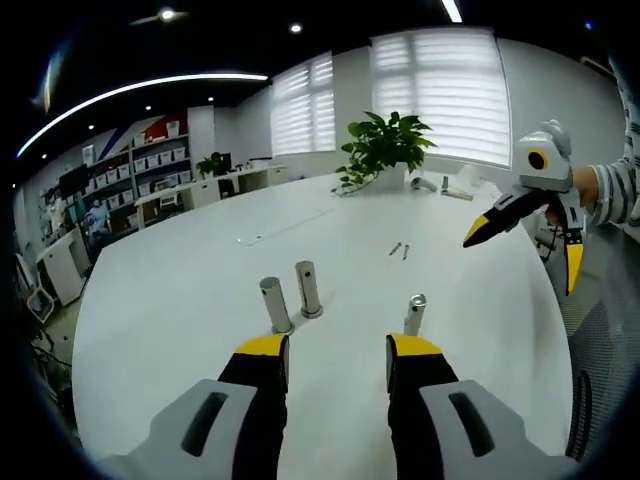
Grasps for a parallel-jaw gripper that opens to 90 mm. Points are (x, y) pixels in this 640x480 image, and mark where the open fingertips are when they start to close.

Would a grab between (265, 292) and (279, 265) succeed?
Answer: No

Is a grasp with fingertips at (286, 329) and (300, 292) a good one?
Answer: No

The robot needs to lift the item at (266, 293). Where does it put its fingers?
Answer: [[255, 311], [295, 301]]

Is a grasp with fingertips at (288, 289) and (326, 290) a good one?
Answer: Yes

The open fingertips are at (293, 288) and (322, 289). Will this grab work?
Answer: Yes

